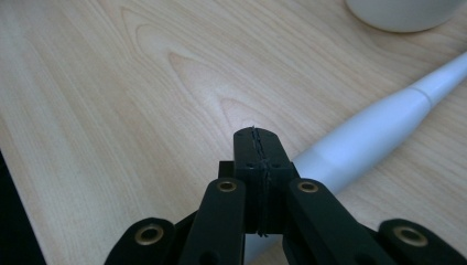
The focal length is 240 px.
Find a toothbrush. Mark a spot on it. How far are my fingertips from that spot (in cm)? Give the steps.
Where the fingertips would meet: pixel (252, 146), depth ≈ 11.2 cm
Toothbrush: pixel (344, 155), depth ≈ 11.4 cm
Forward = object depth - fingertip depth = 11.4 - 11.2 = 0.2 cm
Right of the fingertips ≈ 4.4 cm
Down from the fingertips ≈ 0.4 cm
Straight-line distance = sqrt(forward^2 + right^2 + down^2) = sqrt(0.2^2 + 4.4^2 + 0.4^2) = 4.4 cm
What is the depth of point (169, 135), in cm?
14.5
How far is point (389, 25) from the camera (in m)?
0.145
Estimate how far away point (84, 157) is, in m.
0.148
